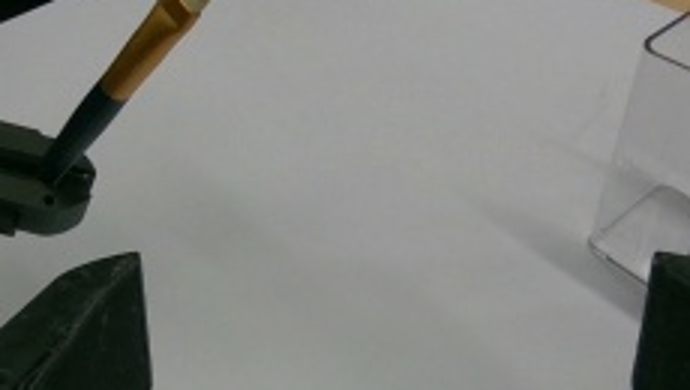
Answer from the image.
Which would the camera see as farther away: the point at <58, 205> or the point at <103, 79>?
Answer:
point at <58, 205>
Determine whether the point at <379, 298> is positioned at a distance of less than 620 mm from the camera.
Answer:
Yes
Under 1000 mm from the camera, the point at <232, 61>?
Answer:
Yes
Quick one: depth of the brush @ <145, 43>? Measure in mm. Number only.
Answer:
128
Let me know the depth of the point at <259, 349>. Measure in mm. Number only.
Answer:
260
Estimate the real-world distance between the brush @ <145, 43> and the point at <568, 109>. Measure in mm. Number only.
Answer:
272
